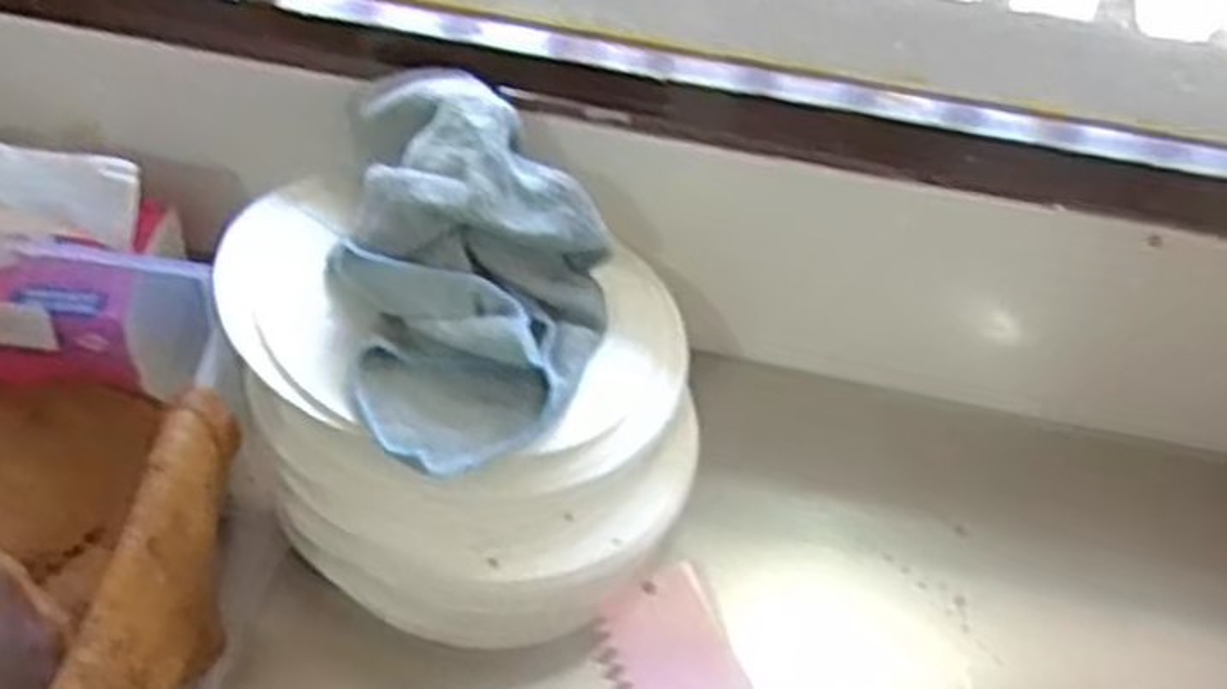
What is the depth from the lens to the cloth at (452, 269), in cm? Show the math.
Opposite edges: (462, 70), (462, 471)
Real size across the view: about 20.8 cm
Size in pixels = 471 - 70 = 401 px
Focal length: about 1250 px
Distance from the camera = focal length * real size / size in pixels = 1250 * 20.8 / 401 = 64.8 cm
